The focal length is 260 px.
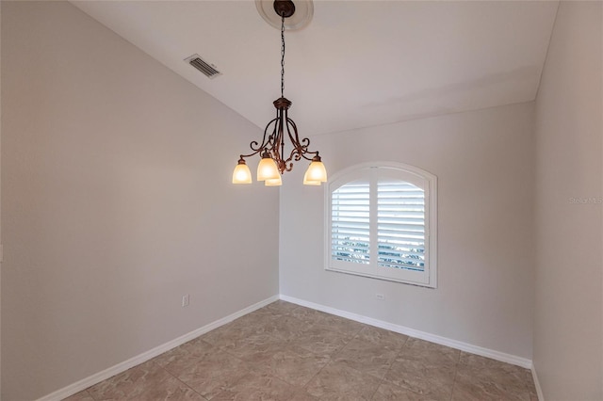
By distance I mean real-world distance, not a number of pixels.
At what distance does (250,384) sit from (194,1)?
3253 millimetres

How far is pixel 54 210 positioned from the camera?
84.8 inches

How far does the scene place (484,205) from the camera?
108 inches

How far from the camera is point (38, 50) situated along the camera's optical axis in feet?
6.81

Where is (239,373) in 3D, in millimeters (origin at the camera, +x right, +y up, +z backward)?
(-591, -1656, -2502)

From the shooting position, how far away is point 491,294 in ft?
8.87

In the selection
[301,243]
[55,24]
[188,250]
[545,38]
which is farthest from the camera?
[301,243]

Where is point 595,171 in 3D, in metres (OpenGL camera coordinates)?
(1.18, 0.12, -1.05)

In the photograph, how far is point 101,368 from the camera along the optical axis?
2400 mm

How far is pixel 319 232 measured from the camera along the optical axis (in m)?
3.90

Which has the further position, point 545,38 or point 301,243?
point 301,243

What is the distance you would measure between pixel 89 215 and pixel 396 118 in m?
3.35

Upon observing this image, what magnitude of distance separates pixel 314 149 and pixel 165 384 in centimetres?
327

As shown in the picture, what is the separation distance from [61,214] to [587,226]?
3.43 meters

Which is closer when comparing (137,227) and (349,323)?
(137,227)

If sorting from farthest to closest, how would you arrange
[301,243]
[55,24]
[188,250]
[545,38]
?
[301,243] > [188,250] > [55,24] > [545,38]

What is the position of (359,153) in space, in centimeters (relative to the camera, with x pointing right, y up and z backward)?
(79, 63, -355)

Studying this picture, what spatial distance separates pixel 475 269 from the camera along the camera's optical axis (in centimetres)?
279

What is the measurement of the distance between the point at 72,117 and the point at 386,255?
3.54 m

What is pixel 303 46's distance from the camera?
2289 millimetres

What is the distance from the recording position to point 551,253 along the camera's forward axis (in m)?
1.80

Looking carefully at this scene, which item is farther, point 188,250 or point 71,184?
point 188,250

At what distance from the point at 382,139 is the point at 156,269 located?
3.08 metres
